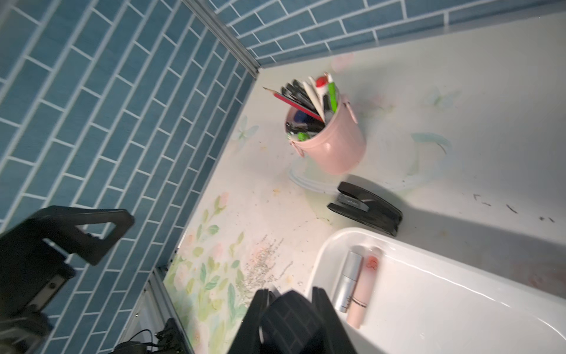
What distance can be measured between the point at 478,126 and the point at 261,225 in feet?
1.304

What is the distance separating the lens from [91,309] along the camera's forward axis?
573 mm

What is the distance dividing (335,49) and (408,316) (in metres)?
0.536

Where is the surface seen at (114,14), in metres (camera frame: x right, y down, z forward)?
(-0.393, -0.361, 0.457)

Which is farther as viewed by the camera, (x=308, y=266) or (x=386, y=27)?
(x=386, y=27)

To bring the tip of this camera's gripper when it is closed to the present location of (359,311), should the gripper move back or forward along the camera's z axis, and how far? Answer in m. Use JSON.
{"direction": "forward", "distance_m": 0.169}

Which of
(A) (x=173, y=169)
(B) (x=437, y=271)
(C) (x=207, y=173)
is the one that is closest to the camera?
(B) (x=437, y=271)

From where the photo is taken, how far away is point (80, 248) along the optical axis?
0.597ft

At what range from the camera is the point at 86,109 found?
46.1 cm

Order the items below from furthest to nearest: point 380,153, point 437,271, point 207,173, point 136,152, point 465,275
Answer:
point 207,173 → point 136,152 → point 380,153 → point 437,271 → point 465,275

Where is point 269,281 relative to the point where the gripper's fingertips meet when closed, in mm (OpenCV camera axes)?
(-31, 126, 289)

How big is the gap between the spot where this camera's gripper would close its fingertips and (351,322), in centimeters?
23.2

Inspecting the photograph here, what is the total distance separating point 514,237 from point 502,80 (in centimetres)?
20.2

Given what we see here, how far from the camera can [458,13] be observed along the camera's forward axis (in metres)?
0.342

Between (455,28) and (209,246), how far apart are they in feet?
2.200

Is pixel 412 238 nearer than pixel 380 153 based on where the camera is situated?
Yes

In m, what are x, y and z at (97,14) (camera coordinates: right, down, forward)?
(-0.416, -0.347, 0.439)

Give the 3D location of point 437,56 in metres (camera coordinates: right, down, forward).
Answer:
(0.259, -0.201, 0.339)

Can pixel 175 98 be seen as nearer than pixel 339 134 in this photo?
No

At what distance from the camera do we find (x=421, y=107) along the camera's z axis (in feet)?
1.063

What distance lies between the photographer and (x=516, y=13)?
0.298 meters

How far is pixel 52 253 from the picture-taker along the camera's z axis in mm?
165

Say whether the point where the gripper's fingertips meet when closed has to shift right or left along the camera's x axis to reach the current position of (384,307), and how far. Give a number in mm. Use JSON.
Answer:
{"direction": "right", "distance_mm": 131}

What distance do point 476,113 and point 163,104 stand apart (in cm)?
68.5

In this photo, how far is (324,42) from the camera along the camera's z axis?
1.680 ft

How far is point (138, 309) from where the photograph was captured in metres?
0.651

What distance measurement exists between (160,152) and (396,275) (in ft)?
2.111
